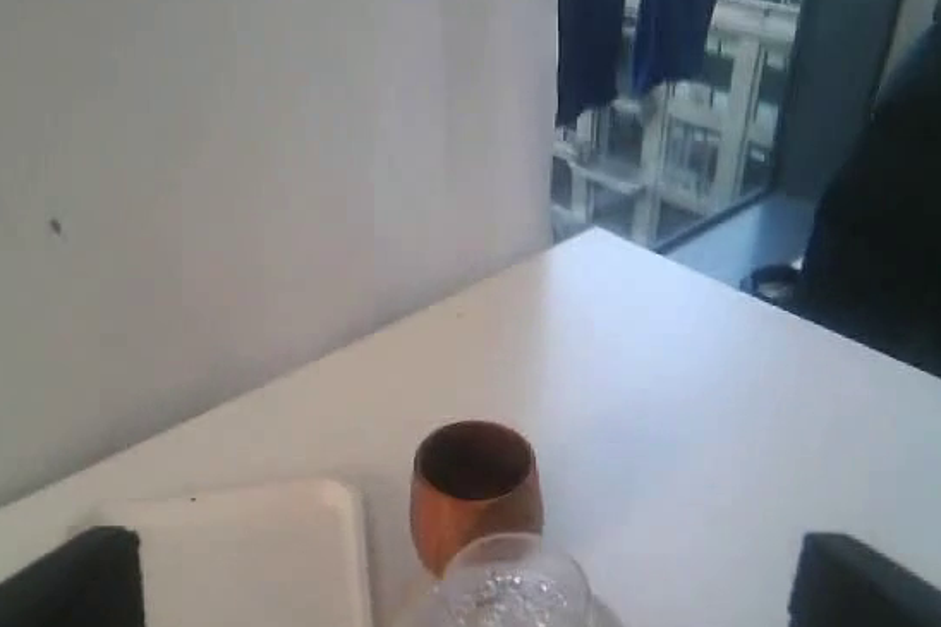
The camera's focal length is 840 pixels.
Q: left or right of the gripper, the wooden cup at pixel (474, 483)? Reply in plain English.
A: With respect to the fingers, the wooden cup at pixel (474, 483) is located on the right.
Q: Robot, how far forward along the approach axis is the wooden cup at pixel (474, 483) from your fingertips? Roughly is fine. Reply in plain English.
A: The gripper's remaining advance to be level with the wooden cup at pixel (474, 483) is 13in.
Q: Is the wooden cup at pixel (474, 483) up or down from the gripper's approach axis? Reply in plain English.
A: To aim directly at the wooden cup at pixel (474, 483), the end effector must shift, in its own frame, down.
